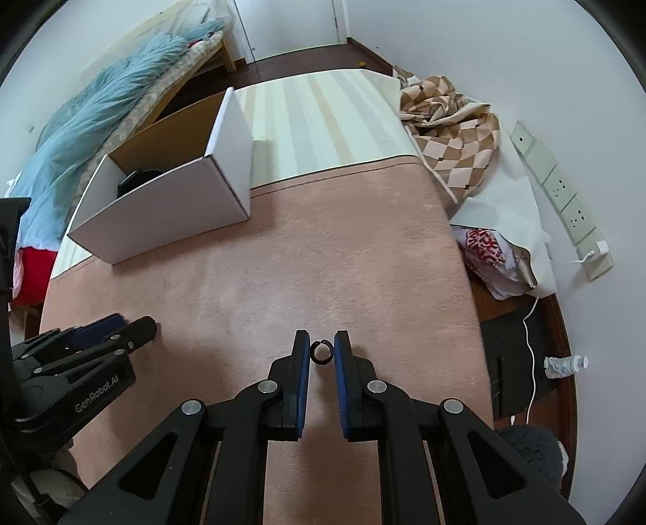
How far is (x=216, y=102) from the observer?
185 mm

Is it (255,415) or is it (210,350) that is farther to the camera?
(210,350)

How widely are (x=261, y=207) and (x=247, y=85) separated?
1742 millimetres

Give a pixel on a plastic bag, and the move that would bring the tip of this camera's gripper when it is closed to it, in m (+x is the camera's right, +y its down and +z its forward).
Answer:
[492,258], offset (0.356, -0.070, 0.303)

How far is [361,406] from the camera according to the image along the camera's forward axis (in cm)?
6.8

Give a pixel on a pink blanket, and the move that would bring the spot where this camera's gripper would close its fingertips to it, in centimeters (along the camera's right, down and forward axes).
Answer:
(323,263), offset (0.0, -4.4, 3.7)

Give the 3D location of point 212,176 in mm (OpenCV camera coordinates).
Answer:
(-70, -64, 142)

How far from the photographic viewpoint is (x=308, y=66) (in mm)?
1308

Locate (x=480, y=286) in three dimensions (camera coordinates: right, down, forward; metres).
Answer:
(0.419, 0.031, 0.561)

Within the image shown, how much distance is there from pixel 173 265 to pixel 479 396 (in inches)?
9.68

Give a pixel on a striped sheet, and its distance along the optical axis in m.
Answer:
[323,120], 0.237 m

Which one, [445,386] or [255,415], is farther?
[445,386]

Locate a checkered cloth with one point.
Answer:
(451,133)

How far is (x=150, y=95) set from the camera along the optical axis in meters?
0.54

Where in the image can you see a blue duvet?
(101, 101)

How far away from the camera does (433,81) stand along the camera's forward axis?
507mm

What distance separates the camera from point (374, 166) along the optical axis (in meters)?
0.20

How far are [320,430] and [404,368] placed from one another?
61 millimetres

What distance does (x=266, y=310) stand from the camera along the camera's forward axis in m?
0.16

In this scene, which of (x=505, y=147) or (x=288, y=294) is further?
(x=505, y=147)

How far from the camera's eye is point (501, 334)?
1.619 feet

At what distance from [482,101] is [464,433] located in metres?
0.89
